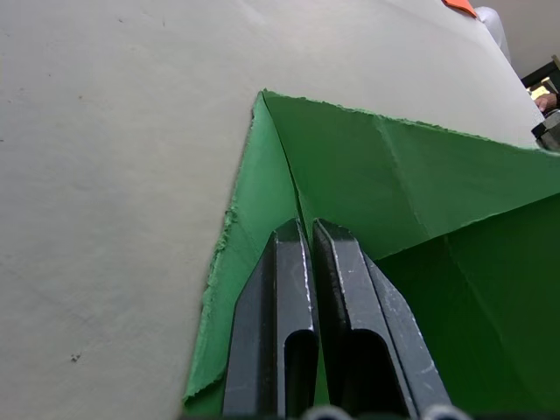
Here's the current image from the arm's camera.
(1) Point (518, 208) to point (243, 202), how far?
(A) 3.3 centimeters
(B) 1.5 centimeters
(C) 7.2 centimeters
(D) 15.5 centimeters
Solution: C
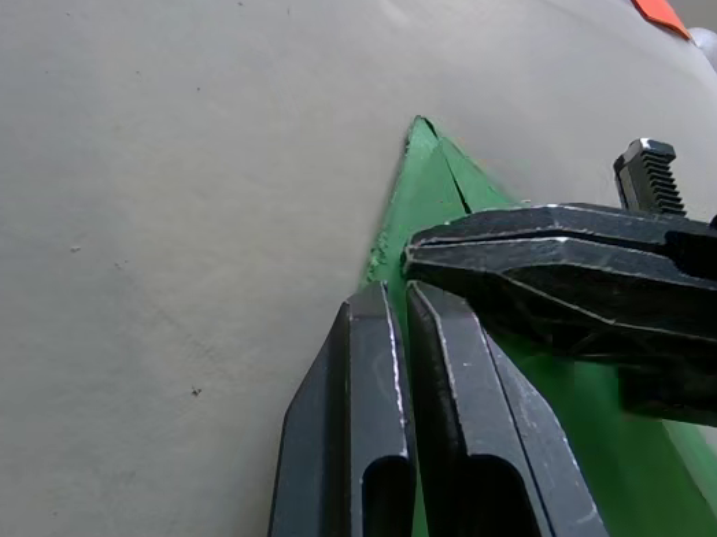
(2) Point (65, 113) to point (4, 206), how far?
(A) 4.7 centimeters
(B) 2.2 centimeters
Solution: B
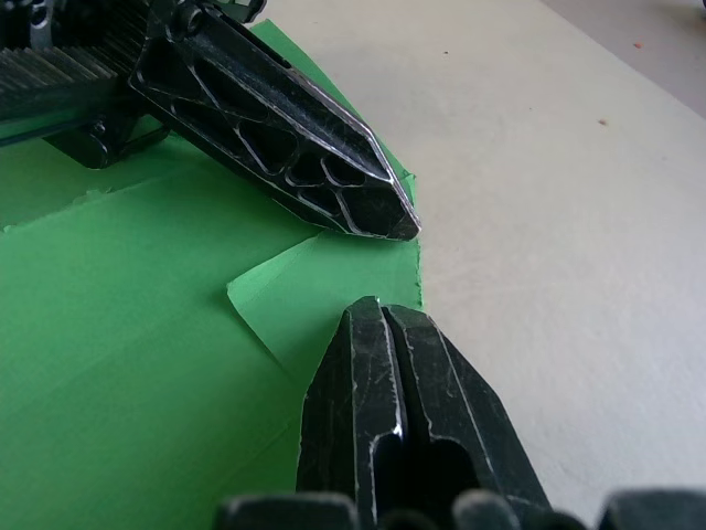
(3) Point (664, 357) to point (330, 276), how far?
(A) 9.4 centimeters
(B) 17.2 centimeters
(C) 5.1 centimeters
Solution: A
